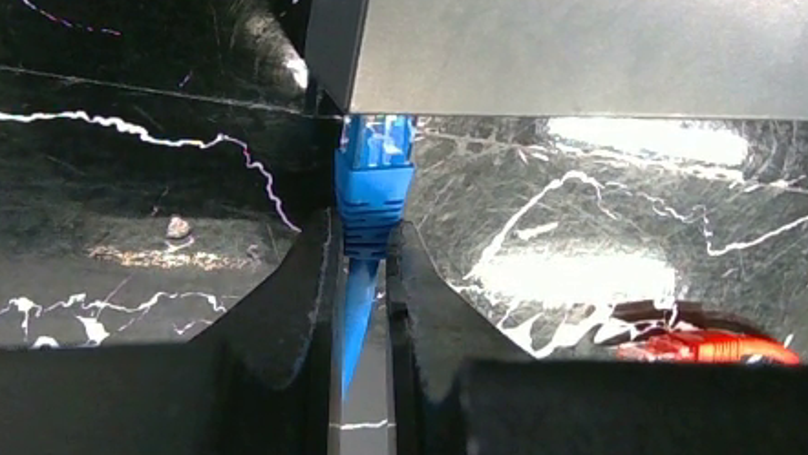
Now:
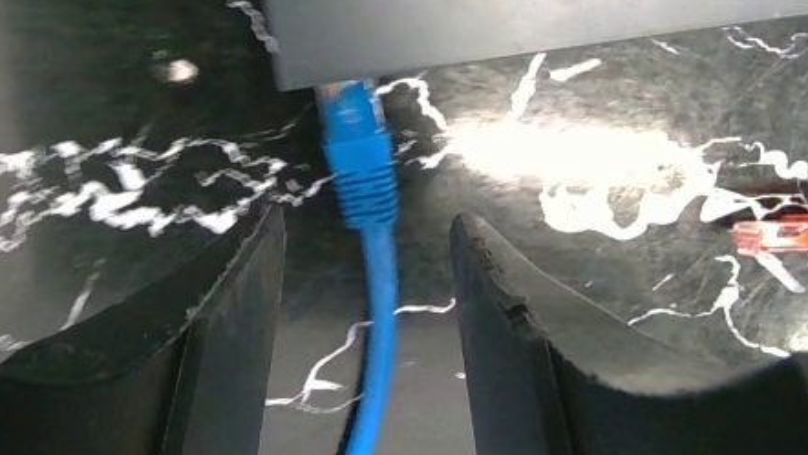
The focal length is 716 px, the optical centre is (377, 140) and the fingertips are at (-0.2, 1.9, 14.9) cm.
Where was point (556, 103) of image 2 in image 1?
[516, 255]
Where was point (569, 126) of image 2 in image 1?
[521, 274]
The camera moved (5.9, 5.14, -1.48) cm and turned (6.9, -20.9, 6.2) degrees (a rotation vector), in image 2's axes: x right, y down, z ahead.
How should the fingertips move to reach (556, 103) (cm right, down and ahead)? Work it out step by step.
Same point in image 1: (516, 255)
Lens distortion: small
With the camera's turn undone = (516, 255) rotated by (-6.9, 20.9, -6.2) degrees = (852, 338)
Parallax in x = 852 - 556 = 296 px
Pixels from centre = 852 - 377 = 475 px
Depth = (focal length · move right - pixels from centre · move ahead) / parallax = (716 · 5.9 - 475 · (-1.48)) / 296 = (4224.4 - (-703)) / 296 = 4927.4 / 296 = 16.6 cm
Right of the camera = (x - centre x) · depth / focal length = (556 - 377) · 16.6 / 716 = 4.2 cm
Down from the camera = (y - centre y) · depth / focal length = (103 - 140) · 16.6 / 716 = -0.9 cm
Offset = (right, down, depth) - fingertips = (4.2, -0.9, 16.6) - (-0.2, 1.9, 14.9) = (4.4, -2.8, 1.7) cm
Between the fingers? no
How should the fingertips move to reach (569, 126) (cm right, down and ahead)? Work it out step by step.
Same point in image 1: (521, 274)
Lens distortion: small
With the camera's turn undone = (521, 274) rotated by (-6.9, 20.9, -6.2) degrees = (863, 361)
Parallax in x = 863 - 569 = 294 px
Pixels from centre = 863 - 377 = 486 px
Depth = (focal length · move right - pixels from centre · move ahead) / parallax = (716 · 5.9 - 486 · (-1.48)) / 294 = (4224.4 - (-719.28)) / 294 = 4943.68 / 294 = 16.8 cm
Right of the camera = (x - centre x) · depth / focal length = (569 - 377) · 16.8 / 716 = 4.5 cm
Down from the camera = (y - centre y) · depth / focal length = (126 - 140) · 16.8 / 716 = -0.3 cm
Offset = (right, down, depth) - fingertips = (4.5, -0.3, 16.8) - (-0.2, 1.9, 14.9) = (4.7, -2.2, 1.9) cm
Between the fingers? no
